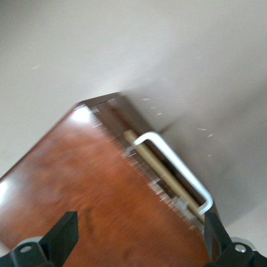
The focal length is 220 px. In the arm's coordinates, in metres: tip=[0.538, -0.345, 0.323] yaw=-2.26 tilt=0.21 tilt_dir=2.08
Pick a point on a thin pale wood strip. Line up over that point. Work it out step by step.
Thin pale wood strip: at (159, 169)
Spot straight below the gripper: (157, 144)
Gap right in the image ≈ 0.003 m
Gap up in the image ≈ -0.039 m
Image right, in the arm's axes = (cos(yaw), sin(yaw)) = (cos(-2.26), sin(-2.26)) = (-0.636, -0.772)
Image up, in the arm's axes = (-sin(yaw), cos(yaw)) = (0.772, -0.636)
Move = gap right * image right + gap up * image up = 0.003 * (-0.636, -0.772) + (-0.039) * (0.772, -0.636) = (-0.032, 0.022) m
Goal = tip + move = (0.538, -0.345) + (-0.032, 0.022) = (0.506, -0.323) m
Distance to move = sqrt((-0.032)^2 + 0.022^2) = 0.039 m
Already lined up (within 0.02 m)? 0.039 >= 0.02, so no
